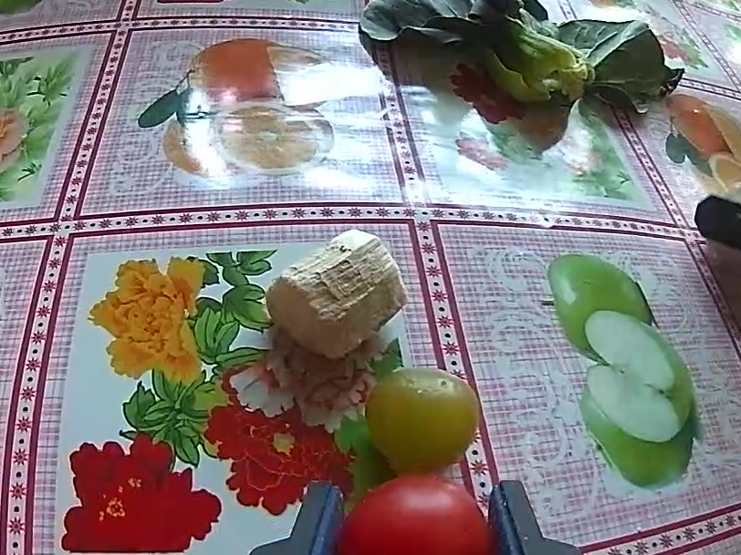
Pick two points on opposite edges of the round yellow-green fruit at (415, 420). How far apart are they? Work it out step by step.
Actual span ≈ 2.7 cm
Edges: (367, 423), (479, 417)
Span in the image = sqrt((479 - 367)^2 + (423 - 417)^2) = 112 px
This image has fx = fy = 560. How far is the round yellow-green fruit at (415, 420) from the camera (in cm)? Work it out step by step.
Depth = focal length * actual span / span in the image = 560 * 2.7 / 112 = 13.5 cm
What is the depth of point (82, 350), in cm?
14.0
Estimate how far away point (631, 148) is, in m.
0.249
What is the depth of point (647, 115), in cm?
26.6
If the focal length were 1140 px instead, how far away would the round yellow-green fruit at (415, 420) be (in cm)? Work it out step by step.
Depth = focal length * actual span / span in the image = 1140 * 2.7 / 112 = 27.5 cm
